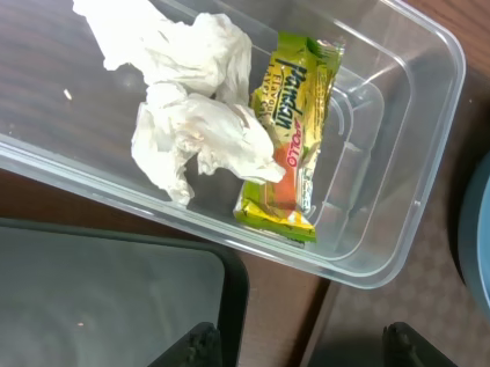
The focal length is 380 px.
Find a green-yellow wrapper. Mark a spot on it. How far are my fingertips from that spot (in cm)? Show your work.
Where the fingertips would meet: at (295, 342), depth: about 9.5 cm
Green-yellow wrapper: at (290, 102), depth: about 23.5 cm
Forward = object depth - fingertip depth = 23.5 - 9.5 = 14.0 cm
Right of the fingertips: about -0.5 cm
Down from the fingertips: about -10.0 cm
Distance = sqrt(forward^2 + right^2 + down^2) = sqrt(14.0^2 + (-0.5)^2 + (-10.0)^2) = 17.2 cm
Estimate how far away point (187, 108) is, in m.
0.199
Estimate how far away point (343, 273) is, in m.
0.169
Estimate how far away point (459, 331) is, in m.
0.305
